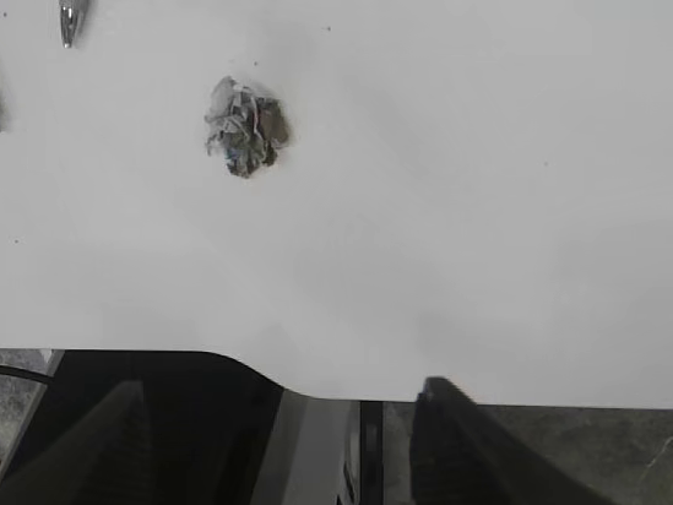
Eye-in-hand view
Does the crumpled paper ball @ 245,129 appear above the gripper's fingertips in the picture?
yes
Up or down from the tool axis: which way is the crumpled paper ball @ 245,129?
up
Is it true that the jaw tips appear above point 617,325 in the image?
no
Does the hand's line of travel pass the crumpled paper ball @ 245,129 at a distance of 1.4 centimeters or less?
no
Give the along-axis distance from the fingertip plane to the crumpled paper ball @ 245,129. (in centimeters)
~14.8 centimeters
